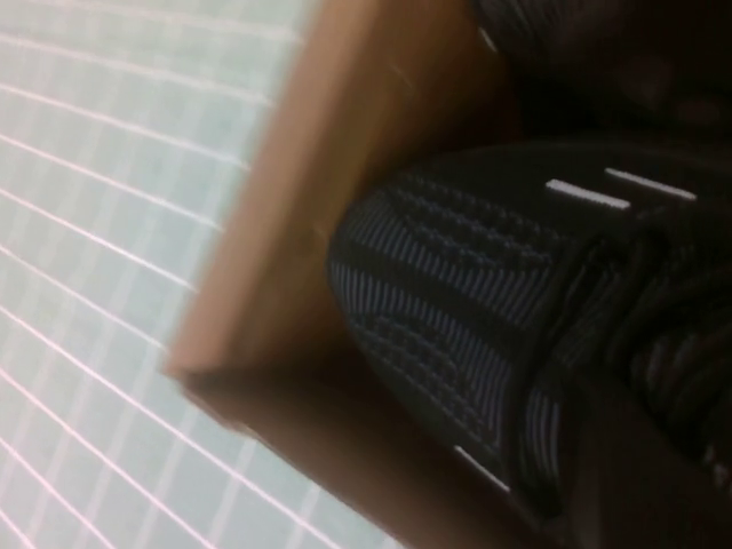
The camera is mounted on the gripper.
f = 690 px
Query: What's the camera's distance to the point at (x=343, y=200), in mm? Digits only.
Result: 247
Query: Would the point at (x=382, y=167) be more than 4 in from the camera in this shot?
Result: Yes
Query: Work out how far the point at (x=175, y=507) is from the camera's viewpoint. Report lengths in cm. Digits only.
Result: 40.4
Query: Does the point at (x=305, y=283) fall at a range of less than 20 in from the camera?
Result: Yes
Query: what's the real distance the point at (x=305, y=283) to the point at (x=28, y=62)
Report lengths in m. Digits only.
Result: 0.481
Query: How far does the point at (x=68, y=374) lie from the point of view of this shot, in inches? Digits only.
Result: 19.3
